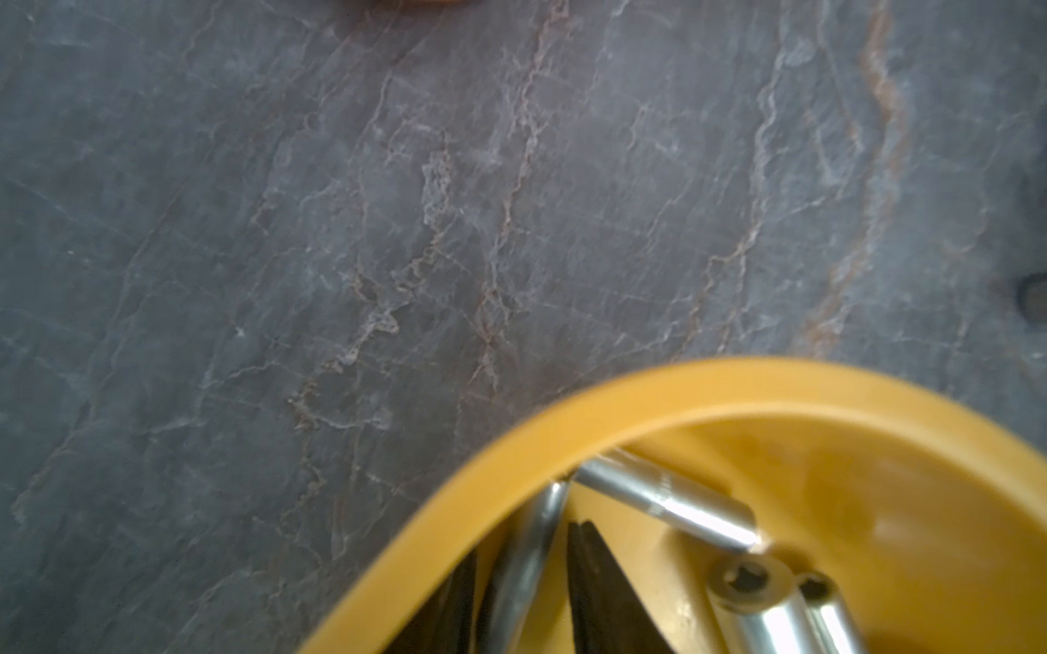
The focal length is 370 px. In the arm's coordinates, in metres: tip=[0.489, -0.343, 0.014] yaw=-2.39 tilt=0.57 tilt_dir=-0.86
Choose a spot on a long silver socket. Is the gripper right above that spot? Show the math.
Long silver socket: pixel (529, 538)
Where the gripper would land: (520, 537)
Error right in the image ≈ 0.002 m
Error up in the image ≈ 0.001 m
Image right, in the arm's axes = (cos(yaw), sin(yaw)) = (cos(-2.39), sin(-2.39)) = (-0.731, -0.683)
Image up, in the arm's axes = (-sin(yaw), cos(yaw)) = (0.683, -0.731)
Move = error right × image right + error up × image up = 0.002 × (-0.731, -0.683) + 0.001 × (0.683, -0.731) = (-0.001, -0.002) m
Target = tip + move = (0.489, -0.343) + (-0.001, -0.002) = (0.488, -0.345) m
Distance to move = √((-0.001)² + (-0.002)²) = 0.002 m
Lined up (within 0.02 m)? 0.002 < 0.02, so yes
